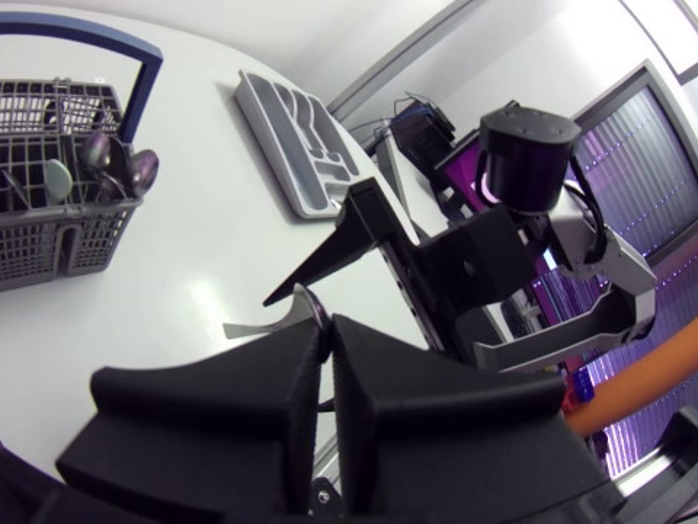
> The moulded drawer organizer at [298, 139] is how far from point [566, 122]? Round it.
~21 in
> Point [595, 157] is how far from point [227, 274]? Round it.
~101 in
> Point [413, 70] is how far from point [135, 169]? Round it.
~67 in
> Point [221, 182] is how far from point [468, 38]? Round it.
~67 in
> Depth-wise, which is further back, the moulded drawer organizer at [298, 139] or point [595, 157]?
point [595, 157]
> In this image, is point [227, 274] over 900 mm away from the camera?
no
